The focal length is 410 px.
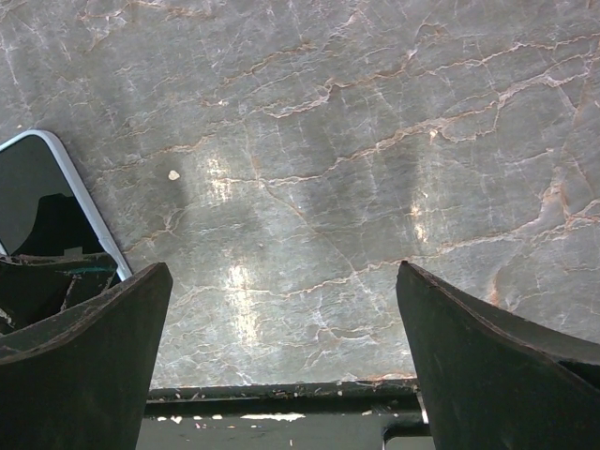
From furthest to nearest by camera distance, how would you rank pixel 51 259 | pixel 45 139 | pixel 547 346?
pixel 45 139, pixel 51 259, pixel 547 346

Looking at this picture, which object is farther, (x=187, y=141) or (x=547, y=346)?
(x=187, y=141)

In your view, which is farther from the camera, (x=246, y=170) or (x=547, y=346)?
(x=246, y=170)

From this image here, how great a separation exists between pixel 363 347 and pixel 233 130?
0.16 m

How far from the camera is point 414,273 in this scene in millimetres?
131

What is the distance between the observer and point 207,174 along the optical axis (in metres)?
0.25

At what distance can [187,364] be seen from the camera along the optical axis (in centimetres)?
28.2

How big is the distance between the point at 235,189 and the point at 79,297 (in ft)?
0.35

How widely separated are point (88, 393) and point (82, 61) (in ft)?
0.76

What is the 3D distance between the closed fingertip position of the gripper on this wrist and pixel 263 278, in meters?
0.11

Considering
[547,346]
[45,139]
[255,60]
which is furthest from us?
[45,139]

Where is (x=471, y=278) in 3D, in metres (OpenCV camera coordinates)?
(0.102, 0.032, 0.243)

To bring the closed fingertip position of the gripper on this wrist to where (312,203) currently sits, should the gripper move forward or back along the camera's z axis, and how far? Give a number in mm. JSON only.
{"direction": "forward", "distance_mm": 97}

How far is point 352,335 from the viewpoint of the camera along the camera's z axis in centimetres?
26.1

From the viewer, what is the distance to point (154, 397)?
0.960ft

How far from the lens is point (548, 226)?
231 millimetres

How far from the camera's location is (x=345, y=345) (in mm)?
263

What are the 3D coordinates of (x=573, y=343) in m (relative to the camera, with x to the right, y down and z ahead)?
(0.053, 0.023, 0.079)

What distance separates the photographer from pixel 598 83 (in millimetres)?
213

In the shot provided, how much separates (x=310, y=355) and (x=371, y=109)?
161 millimetres

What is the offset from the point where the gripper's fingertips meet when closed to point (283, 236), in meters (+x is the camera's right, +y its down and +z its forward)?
(-0.004, -0.011, 0.104)

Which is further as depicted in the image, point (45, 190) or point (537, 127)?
point (45, 190)

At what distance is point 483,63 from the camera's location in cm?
21.8

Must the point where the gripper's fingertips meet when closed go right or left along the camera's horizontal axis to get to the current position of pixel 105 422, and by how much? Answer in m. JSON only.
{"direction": "left", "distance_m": 0.040}

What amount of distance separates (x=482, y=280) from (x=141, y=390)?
0.20m

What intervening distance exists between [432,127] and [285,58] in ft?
0.30

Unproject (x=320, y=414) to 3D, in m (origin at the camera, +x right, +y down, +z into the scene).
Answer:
(0.014, 0.130, 0.276)
